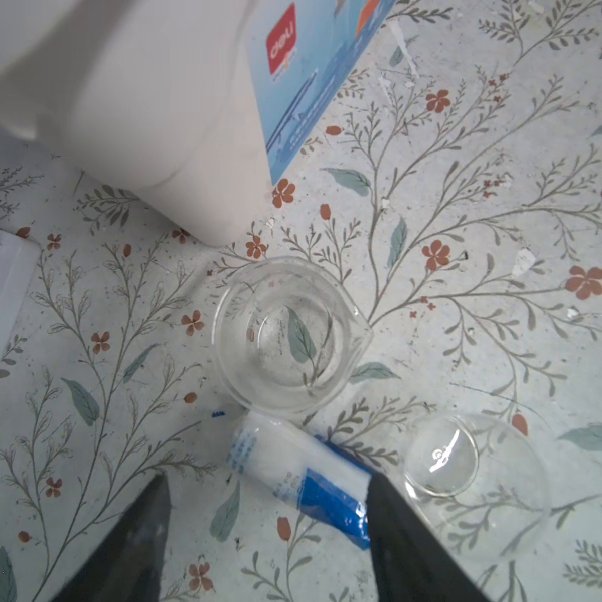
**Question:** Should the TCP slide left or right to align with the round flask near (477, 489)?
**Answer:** Looks like right.

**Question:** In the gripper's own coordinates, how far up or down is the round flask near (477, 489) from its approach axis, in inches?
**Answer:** Go 2.8 in down.

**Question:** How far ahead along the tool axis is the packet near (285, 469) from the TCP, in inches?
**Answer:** 1.9 in ahead.

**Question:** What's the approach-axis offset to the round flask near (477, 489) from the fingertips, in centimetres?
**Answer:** 5.1 cm from the fingertips.

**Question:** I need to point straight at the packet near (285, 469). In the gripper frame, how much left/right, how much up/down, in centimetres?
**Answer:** It's 1.0 cm to the right and 5.1 cm down.

